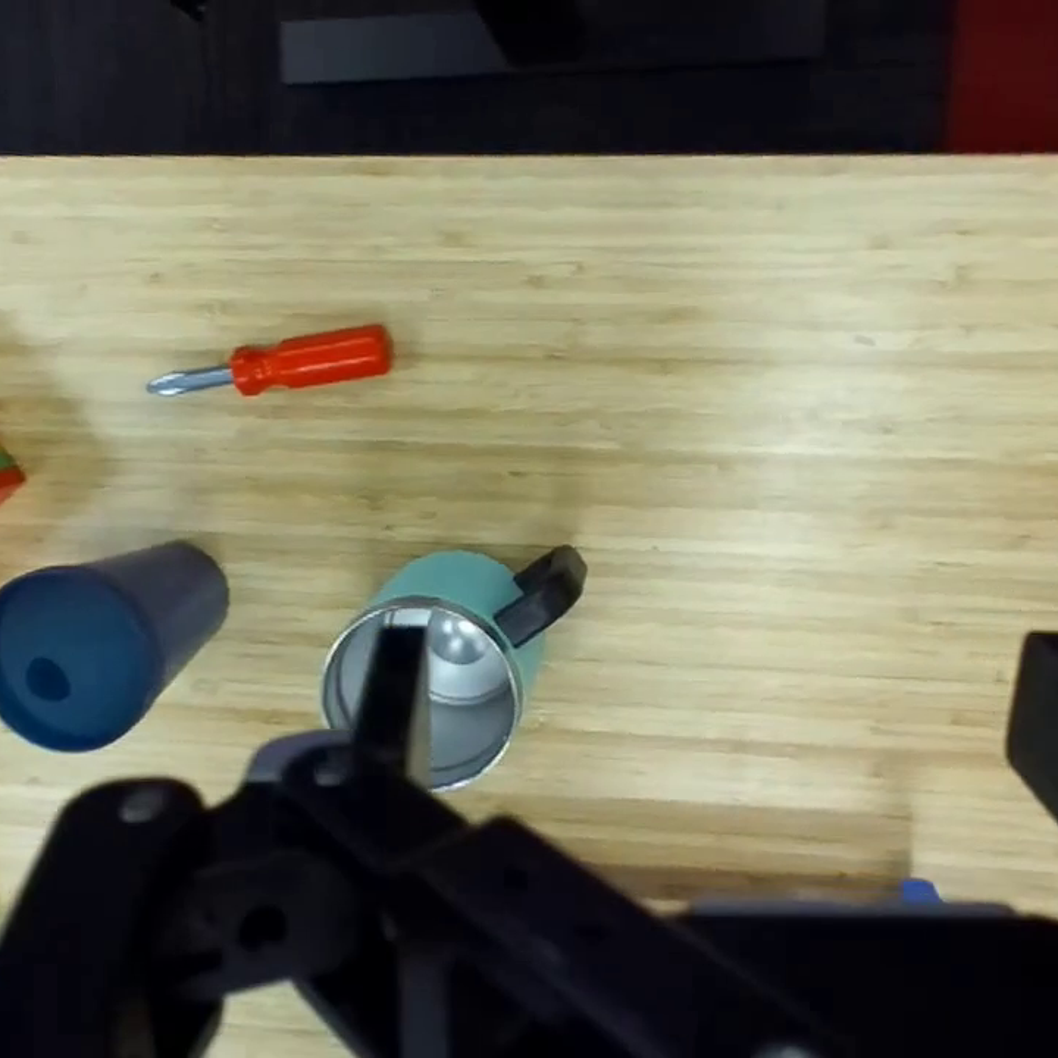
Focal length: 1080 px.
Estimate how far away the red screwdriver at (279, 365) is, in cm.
58.2
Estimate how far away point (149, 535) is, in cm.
59.8
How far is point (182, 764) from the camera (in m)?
0.624
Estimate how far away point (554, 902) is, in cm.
8.9
